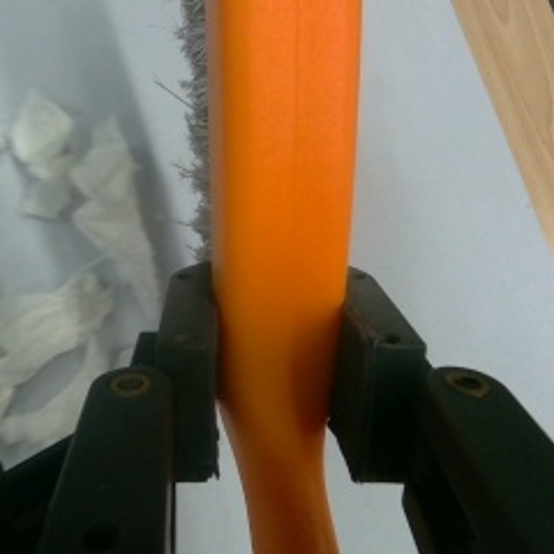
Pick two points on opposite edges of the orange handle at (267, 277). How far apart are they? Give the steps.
Real size: about 2.3 cm
Endpoints: (213, 277), (345, 277)
Size in the image = 345 - 213 = 132 px
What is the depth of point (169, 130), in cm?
19.5
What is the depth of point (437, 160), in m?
0.23
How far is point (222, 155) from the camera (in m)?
0.08
